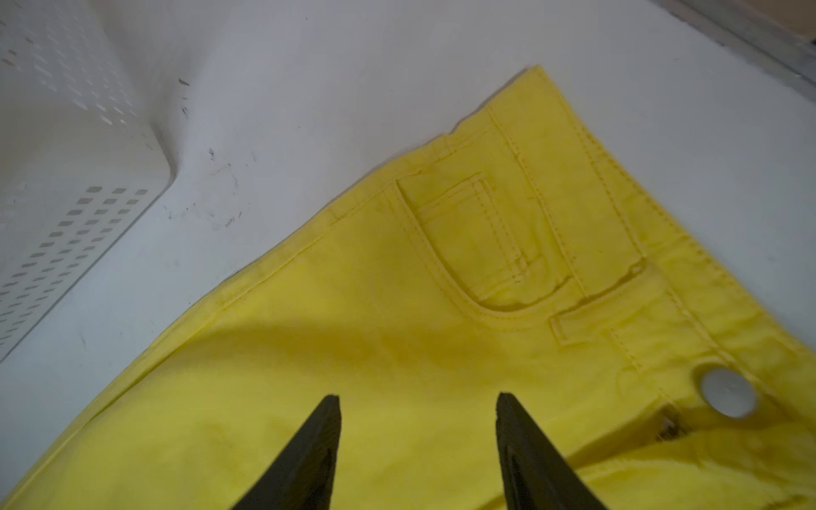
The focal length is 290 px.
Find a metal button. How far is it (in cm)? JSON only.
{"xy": [727, 393], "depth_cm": 13.0}
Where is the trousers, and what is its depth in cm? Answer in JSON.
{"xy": [352, 330], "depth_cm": 17.6}
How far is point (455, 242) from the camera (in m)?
0.17
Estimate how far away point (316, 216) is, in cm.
19.0
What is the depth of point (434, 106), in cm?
17.8
